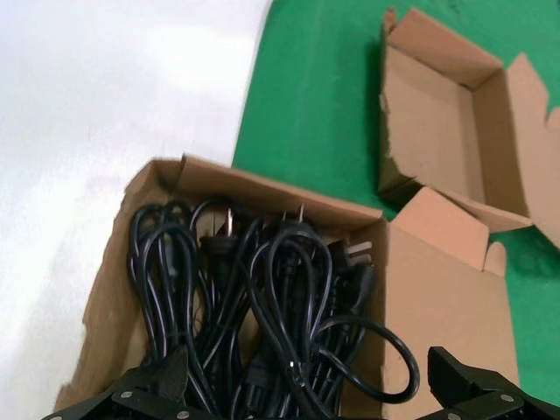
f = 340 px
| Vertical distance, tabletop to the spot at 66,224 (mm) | 0 |
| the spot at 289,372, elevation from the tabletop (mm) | 73 |
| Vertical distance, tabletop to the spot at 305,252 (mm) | 60 |
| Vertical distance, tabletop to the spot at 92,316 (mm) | 40 |
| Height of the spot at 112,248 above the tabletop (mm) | 41 |
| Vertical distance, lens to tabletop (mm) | 285 |
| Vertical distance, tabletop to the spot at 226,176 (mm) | 52 |
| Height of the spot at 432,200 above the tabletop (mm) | 60 |
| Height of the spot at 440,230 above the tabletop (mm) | 44 |
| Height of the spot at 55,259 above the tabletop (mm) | 0 |
